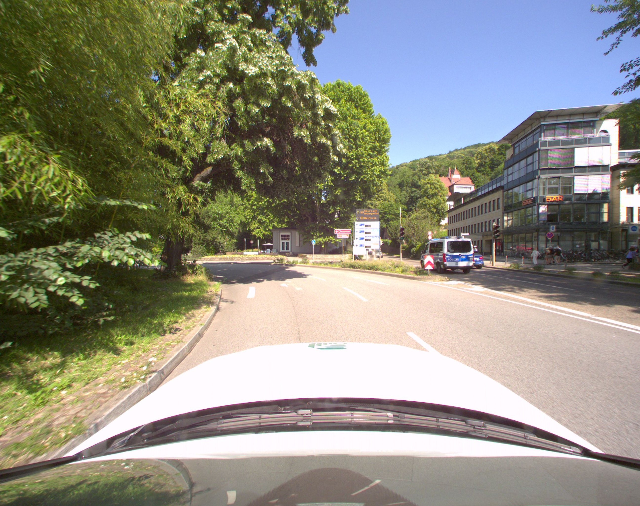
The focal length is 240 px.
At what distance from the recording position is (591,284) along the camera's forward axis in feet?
35.3

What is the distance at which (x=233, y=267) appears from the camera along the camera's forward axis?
23962 mm

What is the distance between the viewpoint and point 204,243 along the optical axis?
129 feet

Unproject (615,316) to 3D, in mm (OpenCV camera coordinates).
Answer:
(6618, 1455, 5436)

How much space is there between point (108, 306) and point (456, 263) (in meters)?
16.3

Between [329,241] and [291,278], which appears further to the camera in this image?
[329,241]

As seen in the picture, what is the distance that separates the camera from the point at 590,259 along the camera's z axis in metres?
24.2

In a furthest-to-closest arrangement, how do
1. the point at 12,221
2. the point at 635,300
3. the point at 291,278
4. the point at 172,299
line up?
the point at 291,278
the point at 635,300
the point at 172,299
the point at 12,221

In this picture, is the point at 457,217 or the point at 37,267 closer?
the point at 37,267

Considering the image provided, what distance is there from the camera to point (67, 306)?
4127 mm

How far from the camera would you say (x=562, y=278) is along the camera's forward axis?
12715mm

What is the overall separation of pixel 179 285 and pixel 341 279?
7.73 m

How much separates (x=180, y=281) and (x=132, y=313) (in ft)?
20.0

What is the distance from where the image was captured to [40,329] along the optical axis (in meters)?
3.91

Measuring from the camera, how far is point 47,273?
105 inches

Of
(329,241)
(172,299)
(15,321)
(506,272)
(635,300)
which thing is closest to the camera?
(15,321)

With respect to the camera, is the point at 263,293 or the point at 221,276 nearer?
the point at 263,293

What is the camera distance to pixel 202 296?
7.69 m

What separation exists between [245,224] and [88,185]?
71.5 meters

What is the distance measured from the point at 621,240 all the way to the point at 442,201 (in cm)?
5135

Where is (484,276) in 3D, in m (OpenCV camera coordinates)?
(9.24, 1.43, 13.81)

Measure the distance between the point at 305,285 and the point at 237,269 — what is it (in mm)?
12527

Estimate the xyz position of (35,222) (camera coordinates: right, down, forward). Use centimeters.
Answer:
(-356, -36, 295)
